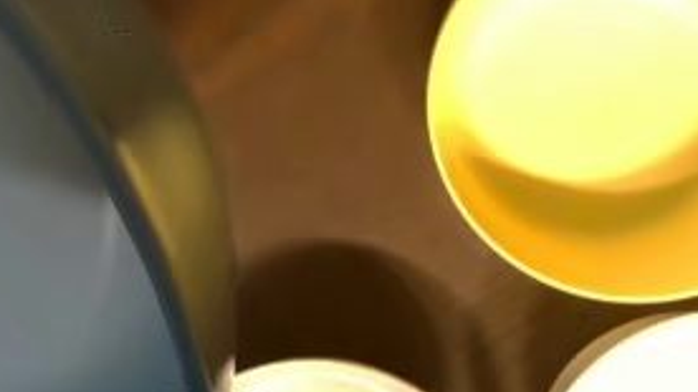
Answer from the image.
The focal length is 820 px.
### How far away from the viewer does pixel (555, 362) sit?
30.5 cm.

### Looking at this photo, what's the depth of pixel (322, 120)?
29.7 cm.

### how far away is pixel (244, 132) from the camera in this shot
29.7 cm.

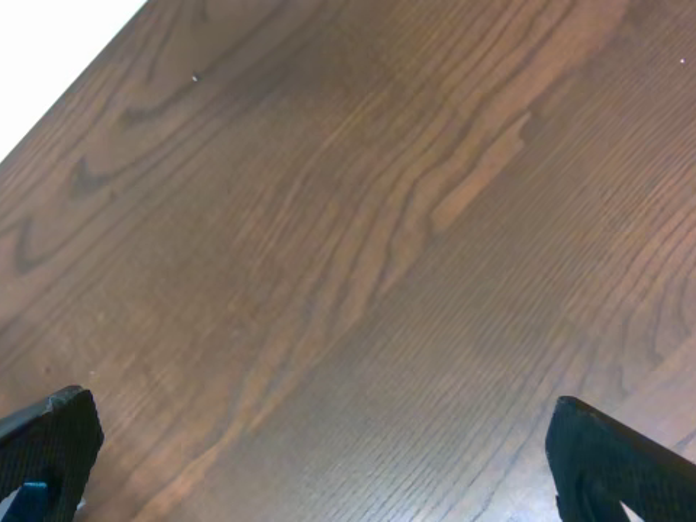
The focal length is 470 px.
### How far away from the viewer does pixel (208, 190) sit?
41.2 cm.

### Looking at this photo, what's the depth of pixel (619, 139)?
37.7 cm.

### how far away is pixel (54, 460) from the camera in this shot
8.1 cm.

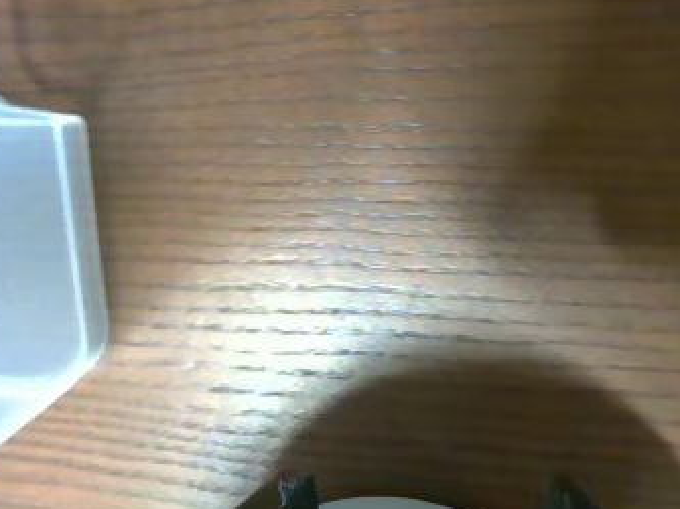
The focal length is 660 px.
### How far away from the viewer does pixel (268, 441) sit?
16.5 cm.

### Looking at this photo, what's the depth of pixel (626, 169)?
12.9 cm.

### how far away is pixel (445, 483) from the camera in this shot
15.4 cm.

